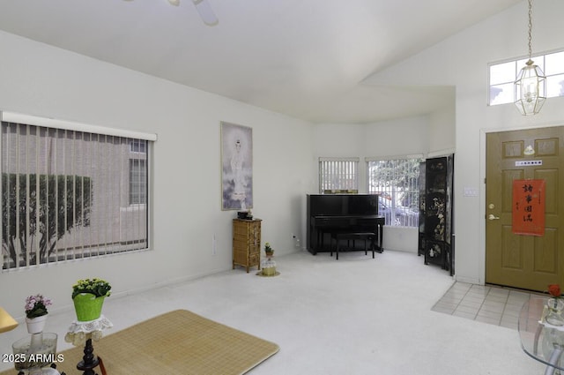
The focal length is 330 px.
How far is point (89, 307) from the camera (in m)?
2.062
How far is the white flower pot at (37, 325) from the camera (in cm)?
187.5
